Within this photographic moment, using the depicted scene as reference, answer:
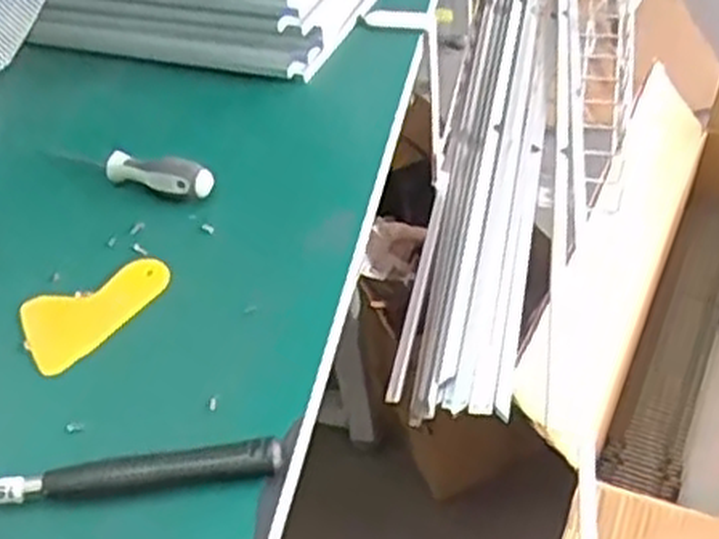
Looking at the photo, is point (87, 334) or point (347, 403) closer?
point (87, 334)

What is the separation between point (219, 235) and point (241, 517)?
0.231 m

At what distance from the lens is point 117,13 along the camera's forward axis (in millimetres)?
776

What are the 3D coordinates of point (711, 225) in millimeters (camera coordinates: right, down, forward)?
(484, -61, 1252)

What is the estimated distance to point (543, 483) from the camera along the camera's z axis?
53.11 inches

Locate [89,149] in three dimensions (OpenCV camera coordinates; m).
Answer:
(-0.212, -0.094, 0.725)

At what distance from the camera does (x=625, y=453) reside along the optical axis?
108.5cm

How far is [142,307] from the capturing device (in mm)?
624

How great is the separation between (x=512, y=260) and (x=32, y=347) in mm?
477

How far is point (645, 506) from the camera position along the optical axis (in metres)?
0.877

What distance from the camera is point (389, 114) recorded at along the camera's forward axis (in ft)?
2.502

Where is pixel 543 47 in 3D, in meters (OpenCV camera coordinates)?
(0.224, -0.271, 1.115)

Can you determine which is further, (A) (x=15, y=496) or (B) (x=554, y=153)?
(B) (x=554, y=153)

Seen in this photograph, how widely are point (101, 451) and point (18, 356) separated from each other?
0.099m

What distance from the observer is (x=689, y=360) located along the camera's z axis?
118.0 cm

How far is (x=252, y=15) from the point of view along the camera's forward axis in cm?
73.7

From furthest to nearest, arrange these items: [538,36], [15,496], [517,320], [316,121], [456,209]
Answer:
[538,36] → [456,209] → [517,320] → [316,121] → [15,496]

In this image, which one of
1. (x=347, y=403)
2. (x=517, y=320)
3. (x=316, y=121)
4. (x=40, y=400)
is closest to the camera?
(x=40, y=400)

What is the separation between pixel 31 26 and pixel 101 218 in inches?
8.33

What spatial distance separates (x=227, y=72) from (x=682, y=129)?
2.552 ft

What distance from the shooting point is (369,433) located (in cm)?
133.3

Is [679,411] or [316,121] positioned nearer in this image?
[316,121]

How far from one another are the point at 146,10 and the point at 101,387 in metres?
0.341
